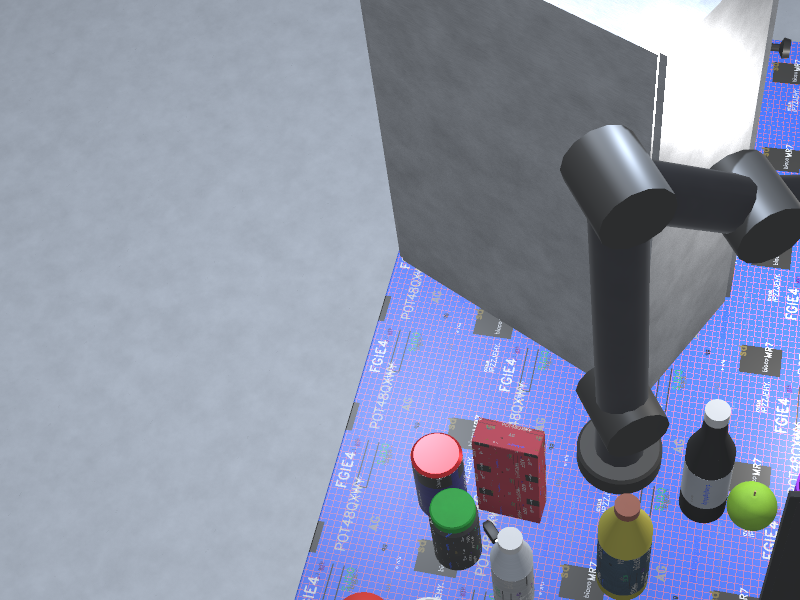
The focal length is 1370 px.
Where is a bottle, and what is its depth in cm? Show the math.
Position in the image: (708, 466)
Opposite edges: (685, 457), (733, 464)
Size in the image = sqrt((733 - 685)^2 + (464 - 457)^2) = 49 px
Actual size ≈ 5.7 cm
Depth = focal length * actual size / size in the image = 1370 * 5.7 / 49 = 159.4 cm
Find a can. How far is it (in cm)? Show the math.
Position in the image: (436, 467)
Opposite edges: (414, 477), (463, 468)
Size in the image = sqrt((463 - 414)^2 + (477 - 468)^2) = 50 px
Actual size ≈ 6.3 cm
Depth = focal length * actual size / size in the image = 1370 * 6.3 / 50 = 172.6 cm
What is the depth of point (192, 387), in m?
2.865
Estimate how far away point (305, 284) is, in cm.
299.6
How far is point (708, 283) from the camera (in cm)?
186.1
